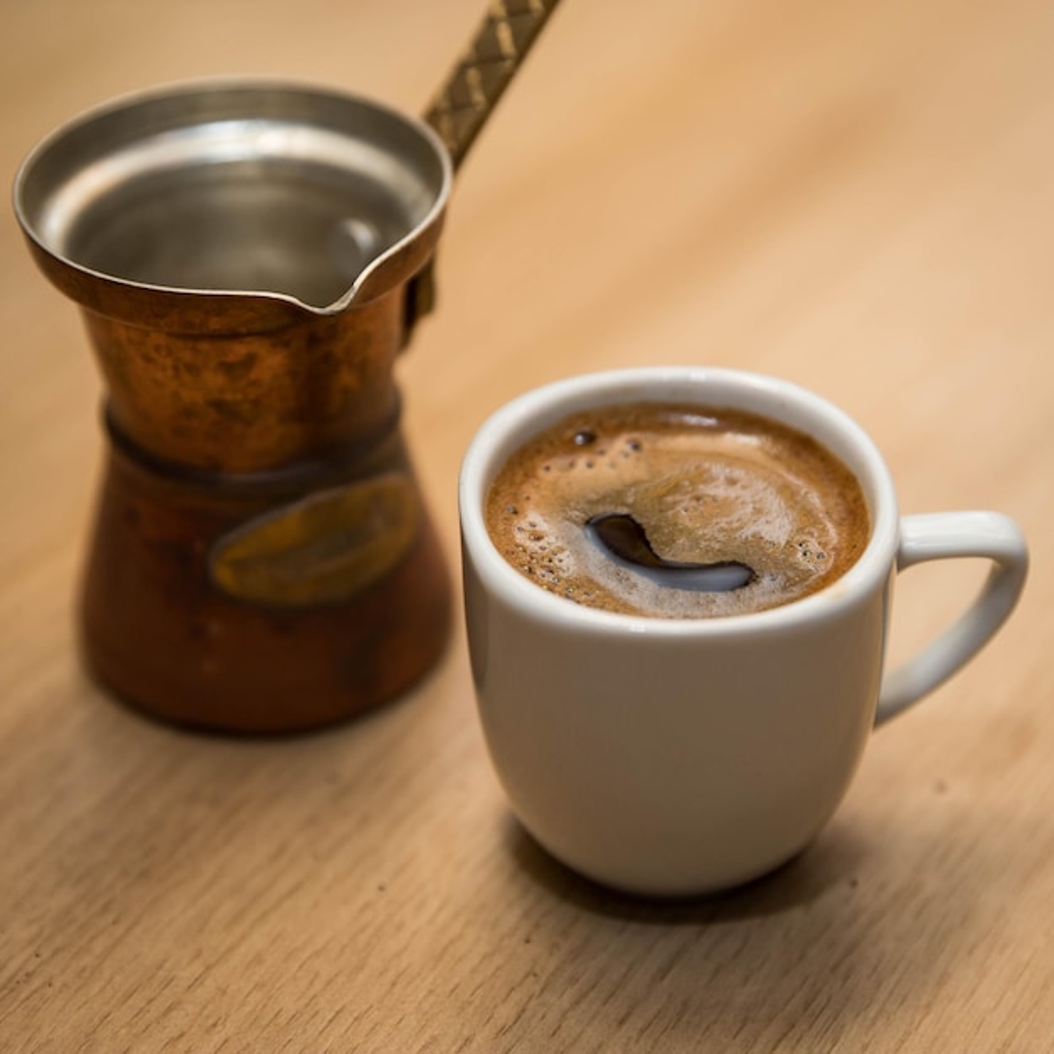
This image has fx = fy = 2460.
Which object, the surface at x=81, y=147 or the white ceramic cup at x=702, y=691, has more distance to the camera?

the surface at x=81, y=147

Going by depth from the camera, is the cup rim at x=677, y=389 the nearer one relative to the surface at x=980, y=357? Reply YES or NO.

YES

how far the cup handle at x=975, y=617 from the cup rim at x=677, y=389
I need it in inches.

2.2 inches

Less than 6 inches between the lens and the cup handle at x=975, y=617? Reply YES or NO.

NO

